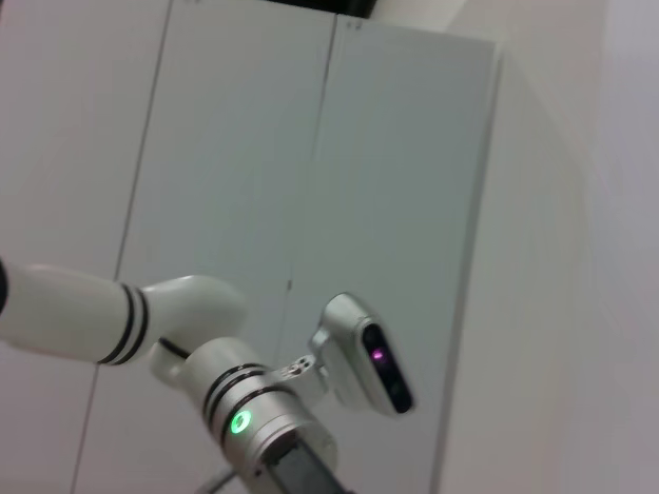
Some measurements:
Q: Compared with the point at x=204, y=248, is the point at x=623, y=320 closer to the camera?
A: yes
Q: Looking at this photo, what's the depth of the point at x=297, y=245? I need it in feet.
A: 4.7ft
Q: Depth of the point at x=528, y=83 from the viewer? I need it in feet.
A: 4.2ft
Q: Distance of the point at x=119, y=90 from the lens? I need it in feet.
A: 4.8ft
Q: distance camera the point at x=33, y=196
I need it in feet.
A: 4.7ft
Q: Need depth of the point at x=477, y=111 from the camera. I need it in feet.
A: 4.8ft
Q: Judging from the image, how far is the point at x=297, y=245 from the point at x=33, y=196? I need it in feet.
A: 2.0ft
